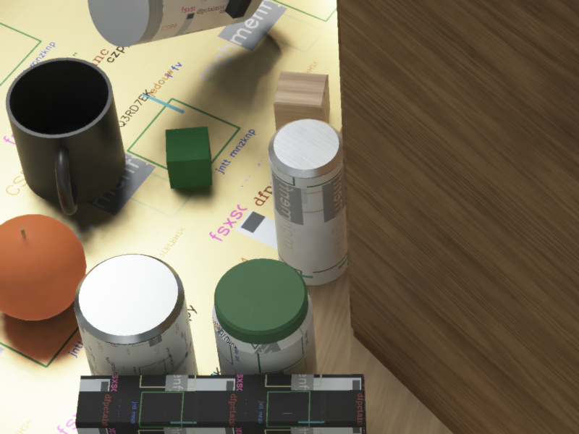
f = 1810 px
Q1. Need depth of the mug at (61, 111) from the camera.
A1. 4.7 ft

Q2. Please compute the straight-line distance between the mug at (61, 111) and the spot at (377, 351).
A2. 1.1 ft

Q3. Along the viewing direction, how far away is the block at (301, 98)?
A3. 4.6 ft

